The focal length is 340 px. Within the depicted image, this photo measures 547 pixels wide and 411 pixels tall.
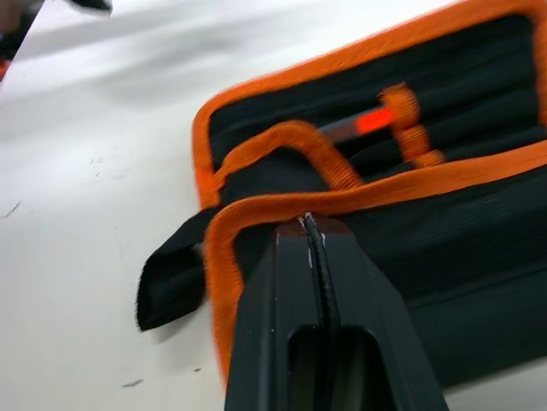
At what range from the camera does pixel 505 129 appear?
0.137 m

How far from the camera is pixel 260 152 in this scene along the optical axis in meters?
0.144

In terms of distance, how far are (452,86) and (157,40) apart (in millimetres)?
248

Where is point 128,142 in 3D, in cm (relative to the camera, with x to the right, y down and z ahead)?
(-8.5, -3.6, 19.6)

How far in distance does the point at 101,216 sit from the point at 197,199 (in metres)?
0.047

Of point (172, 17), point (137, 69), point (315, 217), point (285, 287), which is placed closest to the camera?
point (285, 287)

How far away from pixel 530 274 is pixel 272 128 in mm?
103

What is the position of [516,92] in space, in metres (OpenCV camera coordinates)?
(0.102, -0.046, 0.139)

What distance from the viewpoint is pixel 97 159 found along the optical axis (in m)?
0.189

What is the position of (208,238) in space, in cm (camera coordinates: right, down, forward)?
(-2.1, 1.1, 10.7)

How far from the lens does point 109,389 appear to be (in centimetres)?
10.6

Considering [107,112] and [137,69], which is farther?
[137,69]

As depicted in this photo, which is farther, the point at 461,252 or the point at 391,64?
the point at 391,64

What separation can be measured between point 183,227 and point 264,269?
0.217 feet

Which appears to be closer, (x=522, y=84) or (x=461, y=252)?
(x=461, y=252)

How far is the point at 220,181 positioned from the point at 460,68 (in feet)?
0.374

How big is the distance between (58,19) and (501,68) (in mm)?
419

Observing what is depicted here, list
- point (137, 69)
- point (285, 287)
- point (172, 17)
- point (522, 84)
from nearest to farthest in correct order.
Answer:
point (285, 287) < point (522, 84) < point (137, 69) < point (172, 17)

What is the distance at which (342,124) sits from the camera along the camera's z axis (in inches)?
5.68

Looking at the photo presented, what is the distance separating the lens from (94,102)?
0.232m

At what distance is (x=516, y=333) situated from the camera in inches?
3.73

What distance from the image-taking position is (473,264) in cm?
10.1

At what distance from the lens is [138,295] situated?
110mm
